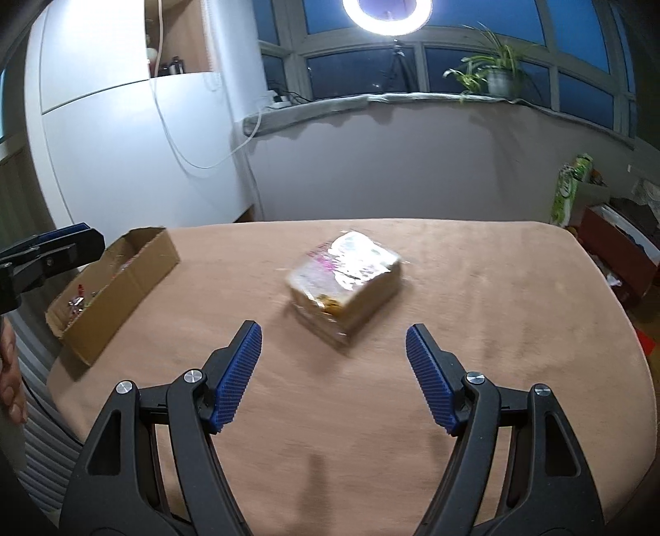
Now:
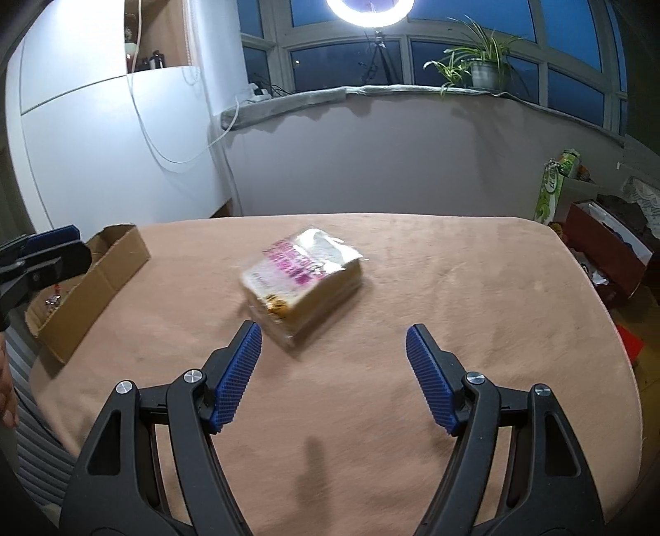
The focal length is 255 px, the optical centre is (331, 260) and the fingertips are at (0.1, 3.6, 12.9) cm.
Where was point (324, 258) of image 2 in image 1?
[368, 260]
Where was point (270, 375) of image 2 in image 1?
[321, 372]
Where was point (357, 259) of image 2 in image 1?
[398, 262]
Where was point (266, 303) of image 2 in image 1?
[318, 303]
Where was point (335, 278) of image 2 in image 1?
[380, 280]
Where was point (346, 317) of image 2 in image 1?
[390, 316]
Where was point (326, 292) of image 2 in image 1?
[371, 293]
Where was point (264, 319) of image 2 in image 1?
[314, 318]
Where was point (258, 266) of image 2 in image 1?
[304, 268]
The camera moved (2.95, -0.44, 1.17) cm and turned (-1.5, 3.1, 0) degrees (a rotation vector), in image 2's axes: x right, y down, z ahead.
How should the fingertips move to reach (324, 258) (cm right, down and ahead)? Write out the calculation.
In image 1: (368, 260)
Lens distortion: small
Without the rotation = (368, 260) rotated by (1.5, -3.1, 0) degrees = (354, 253)
Disparity in x = 354 - 324 = 30 px
Pixels from centre = 354 - 331 = 23 px
Depth = (focal length * move right - pixels from centre * move ahead) / disparity = (255 * 2.95 - 23 * 1.17) / 30 = (752.25 - 26.91) / 30 = 725.34 / 30 = 24.2 cm
Right of the camera = (x - centre x) * depth / focal length = (324 - 331) * 24.2 / 255 = -0.7 cm
Down from the camera = (y - centre y) * depth / focal length = (258 - 260) * 24.2 / 255 = -0.2 cm
Offset = (right, down, depth) - fingertips = (-0.7, -0.2, 24.2) - (0.1, 3.6, 12.9) = (-0.8, -3.8, 11.3) cm
Is that point where the fingertips would close? no
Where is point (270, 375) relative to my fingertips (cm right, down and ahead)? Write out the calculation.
In image 1: (321, 372)
Lens distortion: too large to triangulate
Depth: about 18.0 cm
Right of the camera: about -4.7 cm
Down from the camera: about 9.0 cm
Offset = (right, down, depth) - fingertips = (-4.7, 9.0, 18.0) - (0.1, 3.6, 12.9) = (-4.8, 5.4, 5.1) cm
Is that point where the fingertips would close? no
